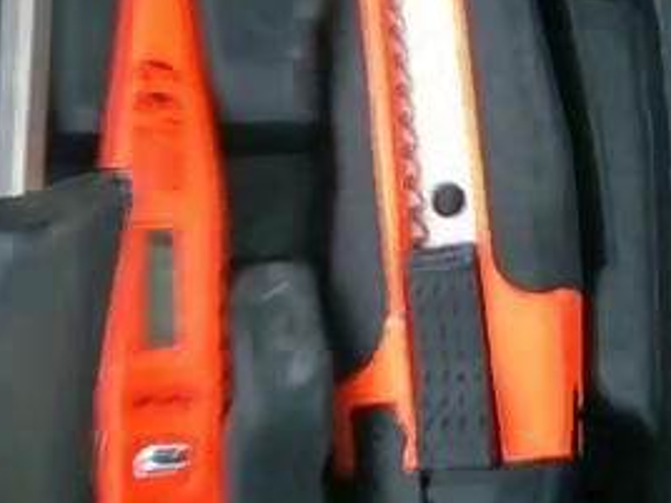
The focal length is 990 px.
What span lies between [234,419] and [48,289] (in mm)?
66

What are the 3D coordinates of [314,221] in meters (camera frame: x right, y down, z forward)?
(-0.003, -0.005, 0.157)

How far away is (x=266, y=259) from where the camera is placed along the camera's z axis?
153mm

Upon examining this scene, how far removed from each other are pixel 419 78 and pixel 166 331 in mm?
52

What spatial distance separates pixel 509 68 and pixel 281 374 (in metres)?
0.06

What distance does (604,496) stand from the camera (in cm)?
14.3

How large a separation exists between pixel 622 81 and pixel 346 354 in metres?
0.06

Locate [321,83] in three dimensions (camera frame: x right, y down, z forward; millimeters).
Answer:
(-2, -26, 154)

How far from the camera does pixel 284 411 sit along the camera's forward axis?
5.63 inches

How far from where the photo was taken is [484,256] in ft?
0.47

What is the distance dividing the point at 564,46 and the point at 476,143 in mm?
22

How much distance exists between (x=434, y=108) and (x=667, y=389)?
52 millimetres

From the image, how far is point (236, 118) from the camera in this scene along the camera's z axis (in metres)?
0.15

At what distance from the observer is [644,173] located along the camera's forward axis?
0.476 feet

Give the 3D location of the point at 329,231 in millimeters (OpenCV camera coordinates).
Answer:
(-1, -3, 154)

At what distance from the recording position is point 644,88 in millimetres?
147

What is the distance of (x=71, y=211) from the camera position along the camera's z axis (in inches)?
3.51

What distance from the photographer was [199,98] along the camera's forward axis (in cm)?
14.9
